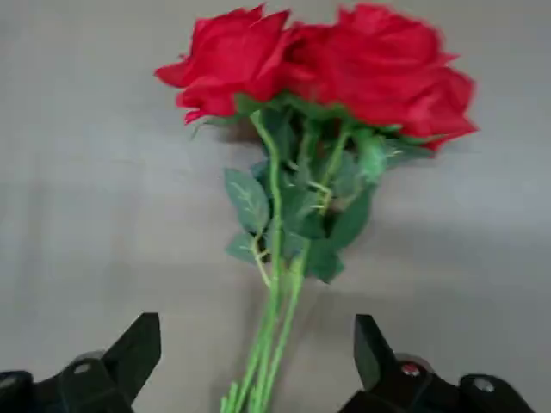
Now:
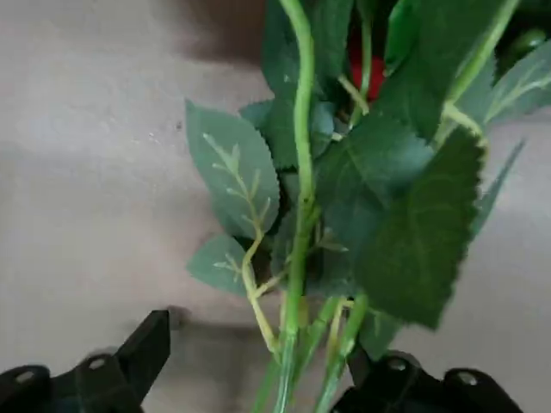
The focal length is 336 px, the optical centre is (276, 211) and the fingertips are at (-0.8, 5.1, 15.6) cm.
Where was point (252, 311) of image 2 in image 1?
[257, 270]
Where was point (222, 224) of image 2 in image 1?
[242, 225]
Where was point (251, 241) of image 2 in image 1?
[256, 233]
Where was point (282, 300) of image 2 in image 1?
[271, 262]
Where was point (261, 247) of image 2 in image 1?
[262, 235]
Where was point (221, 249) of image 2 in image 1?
[243, 239]
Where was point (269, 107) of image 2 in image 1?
[263, 167]
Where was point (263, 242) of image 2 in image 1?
[262, 233]
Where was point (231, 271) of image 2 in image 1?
[247, 249]
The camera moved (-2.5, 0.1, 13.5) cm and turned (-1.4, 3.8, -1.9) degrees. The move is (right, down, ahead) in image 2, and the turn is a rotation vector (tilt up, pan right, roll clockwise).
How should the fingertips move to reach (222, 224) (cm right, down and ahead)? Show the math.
Same point in image 1: (242, 225)
Lens distortion: small
With the camera's turn undone = (242, 225) rotated by (1.4, -3.8, 1.9) degrees = (219, 215)
Parallax in y = 215 - 224 = -9 px, too small to triangulate
Depth by eye ≈ 14.4 cm
Right of the camera = (x - centre x) × depth / focal length = (222 - 276) × 14.4 / 336 = -2.3 cm
Down from the camera = (y - centre y) × depth / focal length = (224 - 211) × 14.4 / 336 = 0.6 cm
From the fingertips = (right, down, depth) - fingertips = (-2.3, 0.6, 14.4) - (-0.8, 5.1, 15.6) = (-1.5, -4.5, -1.2) cm
Would closing now pinch that exact spot? no
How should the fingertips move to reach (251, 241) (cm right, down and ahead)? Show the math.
Same point in image 1: (256, 233)
Lens distortion: small, but the parallax is too slight for a reliable depth
Depth by eye ≈ 14.4 cm
Right of the camera = (x - centre x) × depth / focal length = (251 - 276) × 14.4 / 336 = -1.1 cm
Down from the camera = (y - centre y) × depth / focal length = (241 - 211) × 14.4 / 336 = 1.3 cm
From the fingertips = (right, down, depth) - fingertips = (-1.1, 1.3, 14.4) - (-0.8, 5.1, 15.6) = (-0.3, -3.8, -1.2) cm
Would closing now pinch that exact spot? no
